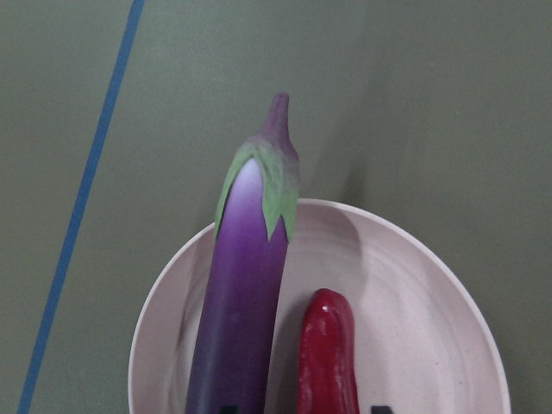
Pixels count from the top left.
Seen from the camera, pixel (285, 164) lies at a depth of 19 centimetres.
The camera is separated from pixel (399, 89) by 24 centimetres.
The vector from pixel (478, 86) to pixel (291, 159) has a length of 12 centimetres.
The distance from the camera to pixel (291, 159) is 19 centimetres.
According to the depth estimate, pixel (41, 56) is 33 centimetres from the camera.
